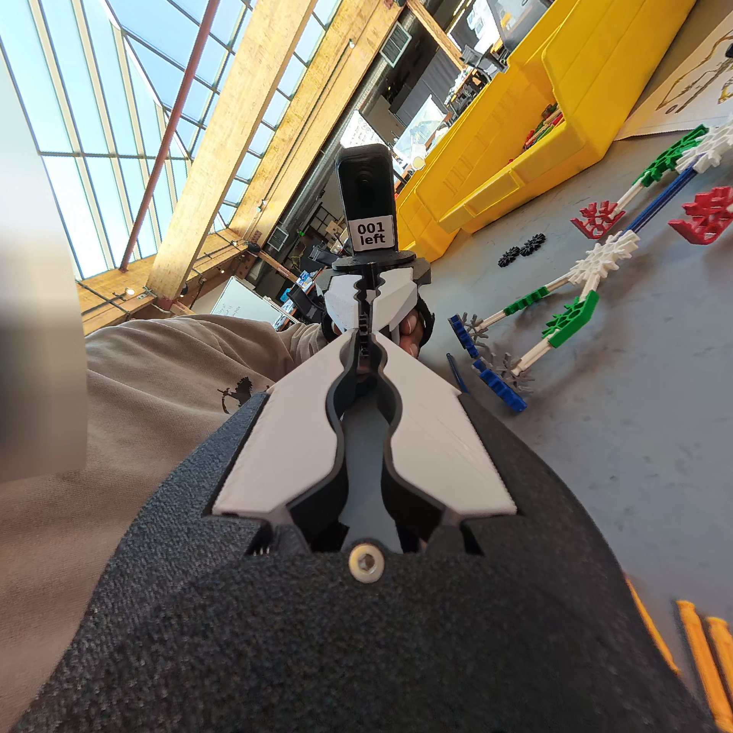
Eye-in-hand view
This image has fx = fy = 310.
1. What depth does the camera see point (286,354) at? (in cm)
45.8 centimetres.
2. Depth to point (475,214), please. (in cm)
38.7 centimetres.
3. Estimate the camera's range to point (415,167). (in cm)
225.7 centimetres.
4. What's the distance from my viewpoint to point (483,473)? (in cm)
7.2 centimetres.
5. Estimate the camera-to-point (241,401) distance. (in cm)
35.2 centimetres.
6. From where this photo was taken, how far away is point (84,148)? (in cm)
463.5 centimetres.
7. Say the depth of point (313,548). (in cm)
25.4 centimetres.
